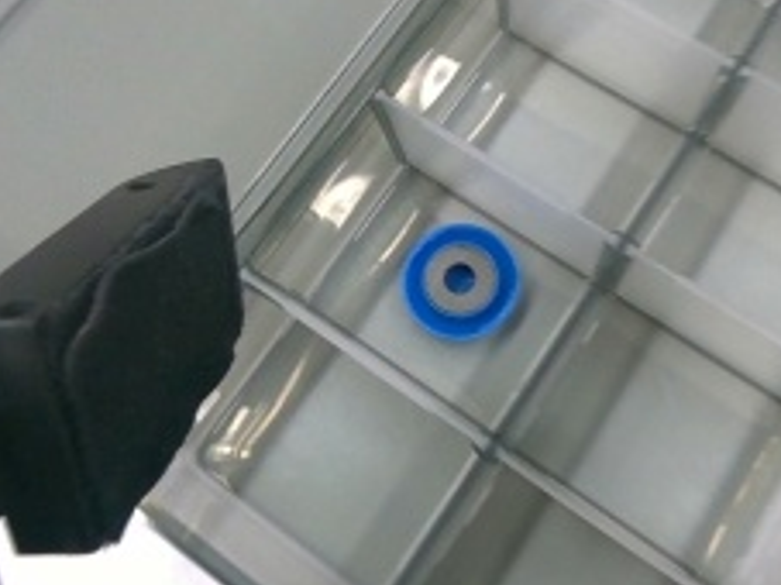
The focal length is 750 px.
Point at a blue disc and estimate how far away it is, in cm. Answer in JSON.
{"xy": [459, 273], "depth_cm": 19.3}
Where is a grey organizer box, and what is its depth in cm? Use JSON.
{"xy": [531, 29], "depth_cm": 20.5}
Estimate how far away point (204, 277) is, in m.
0.086
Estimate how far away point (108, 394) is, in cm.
6.9
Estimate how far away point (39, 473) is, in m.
0.066
